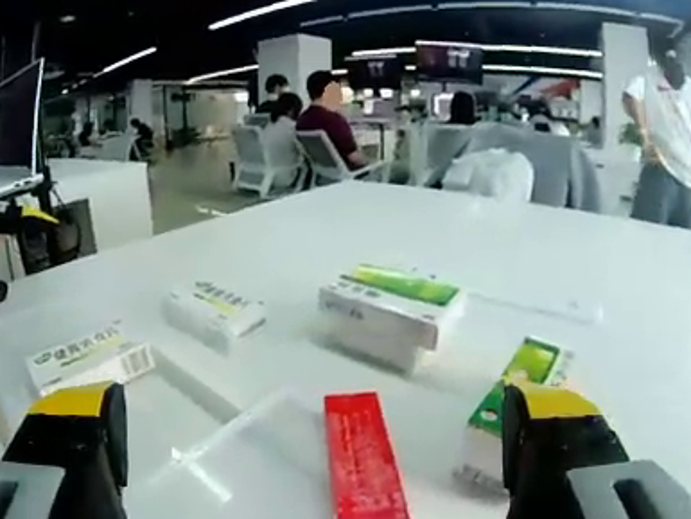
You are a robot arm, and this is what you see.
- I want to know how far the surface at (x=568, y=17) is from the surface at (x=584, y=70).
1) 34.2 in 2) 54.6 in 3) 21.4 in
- 1) 34.2 in
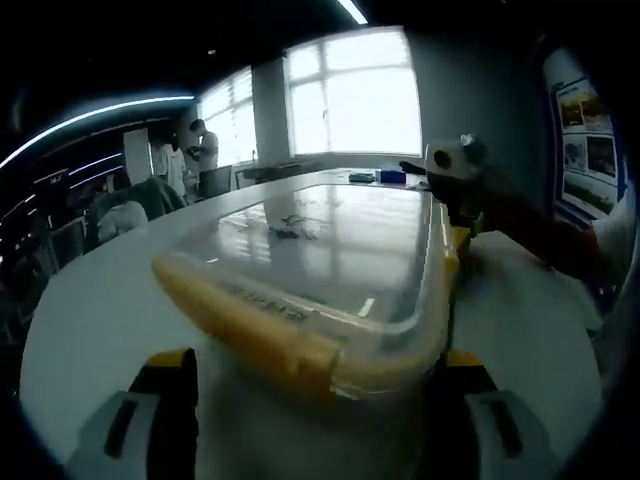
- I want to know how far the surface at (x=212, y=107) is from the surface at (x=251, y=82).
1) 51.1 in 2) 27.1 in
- 1) 51.1 in
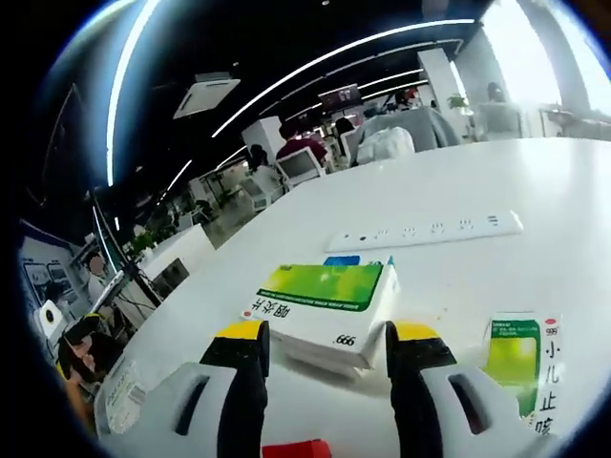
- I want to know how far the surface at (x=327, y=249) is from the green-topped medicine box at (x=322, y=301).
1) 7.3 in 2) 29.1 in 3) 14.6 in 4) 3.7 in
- 1) 7.3 in
